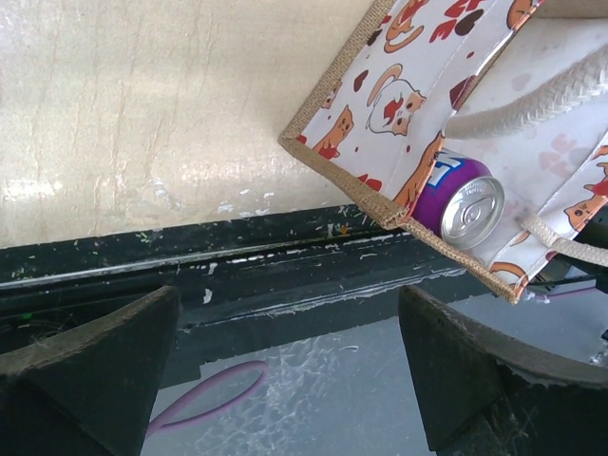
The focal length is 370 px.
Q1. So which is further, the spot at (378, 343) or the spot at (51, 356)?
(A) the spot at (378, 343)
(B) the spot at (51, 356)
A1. A

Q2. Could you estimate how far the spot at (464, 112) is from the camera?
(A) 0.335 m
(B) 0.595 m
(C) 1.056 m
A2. A

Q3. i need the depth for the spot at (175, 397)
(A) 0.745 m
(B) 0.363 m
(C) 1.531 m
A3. B

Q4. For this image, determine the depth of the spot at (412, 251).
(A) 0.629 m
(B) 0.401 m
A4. B

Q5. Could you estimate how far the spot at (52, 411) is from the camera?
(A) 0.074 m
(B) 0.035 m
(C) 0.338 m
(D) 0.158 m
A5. A

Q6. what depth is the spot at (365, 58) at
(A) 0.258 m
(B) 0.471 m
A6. A

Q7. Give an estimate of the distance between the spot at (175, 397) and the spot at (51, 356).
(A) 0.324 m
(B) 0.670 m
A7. A

